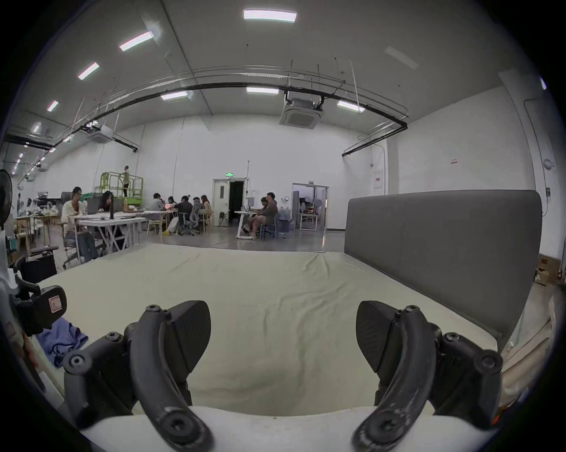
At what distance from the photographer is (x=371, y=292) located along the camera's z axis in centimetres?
70.3

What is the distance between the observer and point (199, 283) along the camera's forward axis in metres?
0.717

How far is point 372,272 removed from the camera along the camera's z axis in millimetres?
976

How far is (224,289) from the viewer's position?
0.697 m

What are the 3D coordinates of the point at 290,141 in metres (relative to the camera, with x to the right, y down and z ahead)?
(0.359, -3.831, 7.009)

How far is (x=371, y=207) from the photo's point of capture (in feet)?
3.656

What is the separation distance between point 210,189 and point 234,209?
1.380 meters

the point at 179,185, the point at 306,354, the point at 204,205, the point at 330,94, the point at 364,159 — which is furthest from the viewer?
the point at 364,159

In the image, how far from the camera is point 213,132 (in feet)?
21.082

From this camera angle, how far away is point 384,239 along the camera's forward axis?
0.951m

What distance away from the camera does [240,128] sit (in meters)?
6.598

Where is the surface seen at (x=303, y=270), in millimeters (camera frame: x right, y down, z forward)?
(129, 275, 1008)

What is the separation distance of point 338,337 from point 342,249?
4003 mm

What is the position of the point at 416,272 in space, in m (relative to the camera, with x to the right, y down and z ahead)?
(0.688, 0.239, 0.663)

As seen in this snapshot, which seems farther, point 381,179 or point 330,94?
point 381,179

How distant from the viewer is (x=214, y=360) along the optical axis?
0.993 feet

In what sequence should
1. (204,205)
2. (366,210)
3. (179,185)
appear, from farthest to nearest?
(179,185)
(204,205)
(366,210)

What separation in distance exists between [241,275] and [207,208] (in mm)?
5180

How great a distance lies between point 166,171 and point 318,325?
27.649ft

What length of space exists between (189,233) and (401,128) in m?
7.217

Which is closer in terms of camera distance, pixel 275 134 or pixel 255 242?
pixel 255 242

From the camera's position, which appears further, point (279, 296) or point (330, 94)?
point (330, 94)

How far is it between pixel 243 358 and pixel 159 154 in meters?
8.936
